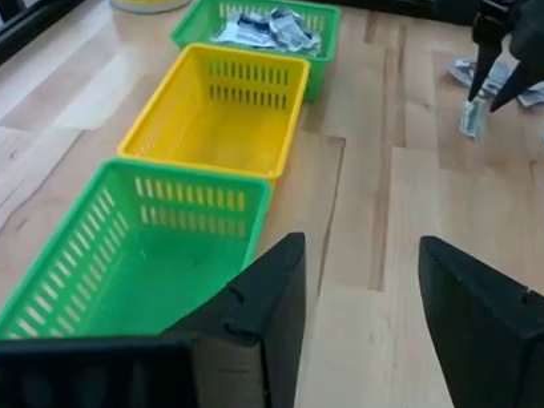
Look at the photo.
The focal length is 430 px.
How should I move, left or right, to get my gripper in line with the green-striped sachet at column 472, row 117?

Right

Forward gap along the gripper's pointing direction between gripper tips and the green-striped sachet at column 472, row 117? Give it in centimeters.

Around 33.8 cm

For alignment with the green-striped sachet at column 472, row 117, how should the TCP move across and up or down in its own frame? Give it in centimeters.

Right: 13.6 cm, then down: 3.7 cm

